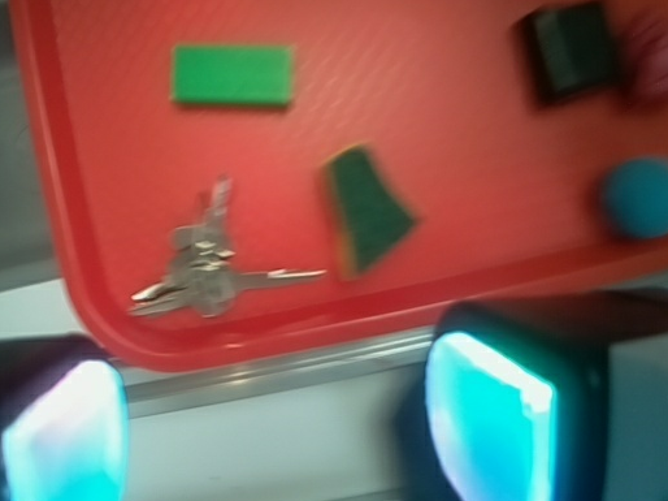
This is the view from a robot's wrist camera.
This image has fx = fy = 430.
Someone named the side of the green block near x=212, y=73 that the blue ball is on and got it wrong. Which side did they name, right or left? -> left
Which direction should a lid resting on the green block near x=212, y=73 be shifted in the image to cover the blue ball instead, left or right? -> right
